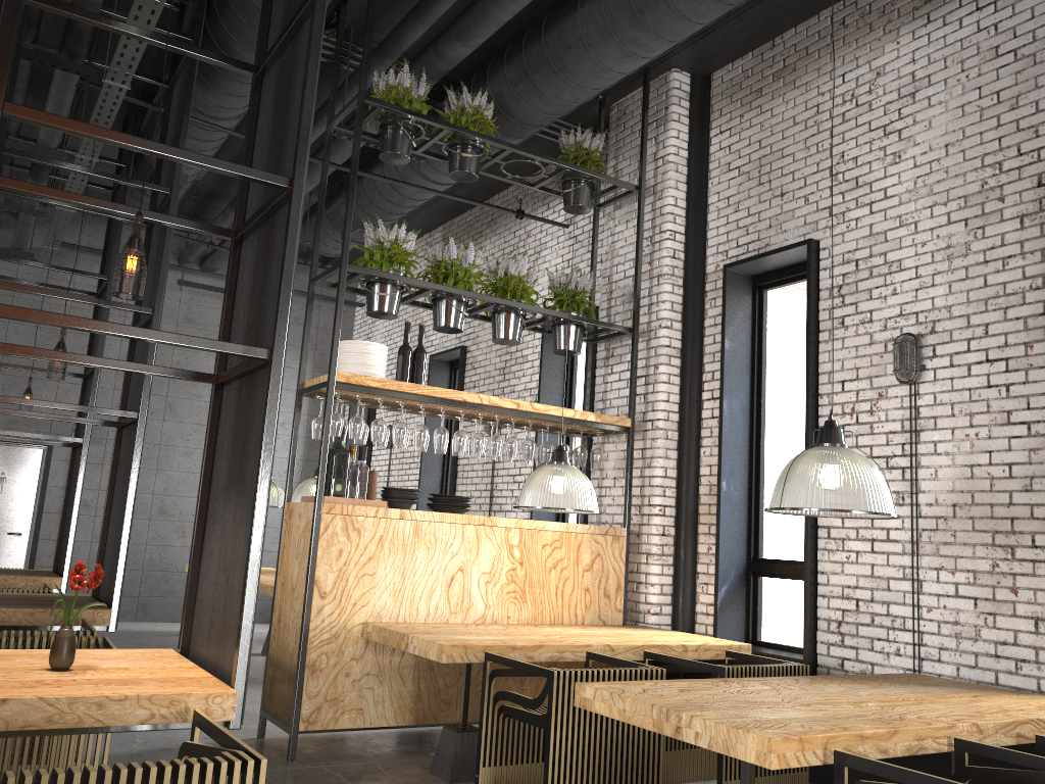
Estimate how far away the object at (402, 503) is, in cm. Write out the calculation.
Opposite edges: (387, 503), (416, 504)
Real size ≈ 19.2 cm
Size in the image = √((416 - 387)² + (504 - 503)²) = 29 px
Focal length ≈ 900 px
Depth = focal length × real size / size in the image = 900 × 19.2 / 29 = 595.9 cm
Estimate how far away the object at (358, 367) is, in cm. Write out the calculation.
Opposite edges: (336, 368), (386, 368)
Real size ≈ 32.1 cm
Size in the image = 386 - 336 = 50 px
Depth = focal length × real size / size in the image = 900 × 32.1 / 50 = 577.8 cm
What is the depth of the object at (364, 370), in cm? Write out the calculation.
Opposite edges: (337, 370), (385, 372)
Real size ≈ 31.5 cm
Size in the image = √((385 - 337)² + (372 - 370)²) = 48 px
Depth = focal length × real size / size in the image = 900 × 31.5 / 48 = 590.6 cm
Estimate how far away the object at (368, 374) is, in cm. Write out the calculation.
Opposite edges: (338, 371), (385, 376)
Real size ≈ 30.8 cm
Size in the image = √((385 - 338)² + (376 - 371)²) = 47 px
Depth = focal length × real size / size in the image = 900 × 30.8 / 47 = 589.8 cm
